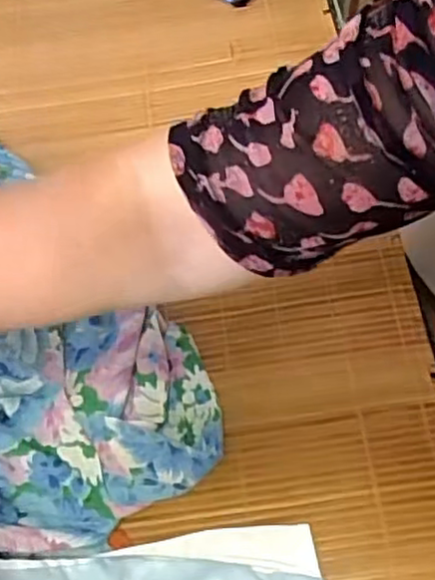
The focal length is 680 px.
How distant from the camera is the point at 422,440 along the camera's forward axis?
53.5cm

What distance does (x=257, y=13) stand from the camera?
76.8 cm

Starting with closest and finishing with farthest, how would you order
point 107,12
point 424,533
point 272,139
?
point 272,139
point 424,533
point 107,12

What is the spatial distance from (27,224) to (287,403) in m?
0.318

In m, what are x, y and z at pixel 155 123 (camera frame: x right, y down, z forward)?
(-0.067, -0.179, 0.721)

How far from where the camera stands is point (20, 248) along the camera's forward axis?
1.006ft

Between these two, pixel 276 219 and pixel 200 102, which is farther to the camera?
pixel 200 102

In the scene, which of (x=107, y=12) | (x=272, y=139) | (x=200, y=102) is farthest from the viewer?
(x=107, y=12)

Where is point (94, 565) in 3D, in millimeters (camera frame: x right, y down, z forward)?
(-85, 189, 474)

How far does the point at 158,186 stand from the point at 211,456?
11.29 inches

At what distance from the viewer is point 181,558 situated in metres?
0.503

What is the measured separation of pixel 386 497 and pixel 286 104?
358 mm

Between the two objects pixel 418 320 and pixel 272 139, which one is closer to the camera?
pixel 272 139

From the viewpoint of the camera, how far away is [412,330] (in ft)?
1.896

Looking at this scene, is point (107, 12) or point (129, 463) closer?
point (129, 463)

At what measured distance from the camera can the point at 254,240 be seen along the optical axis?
280 mm

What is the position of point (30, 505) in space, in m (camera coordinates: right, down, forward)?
(-0.135, 0.155, 0.495)

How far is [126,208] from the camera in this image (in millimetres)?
295

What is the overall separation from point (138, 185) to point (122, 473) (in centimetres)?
28.5

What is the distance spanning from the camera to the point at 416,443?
0.534 m

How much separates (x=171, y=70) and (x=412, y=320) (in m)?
0.386

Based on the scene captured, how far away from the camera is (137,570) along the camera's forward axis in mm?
487

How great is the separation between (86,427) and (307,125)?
1.109 feet
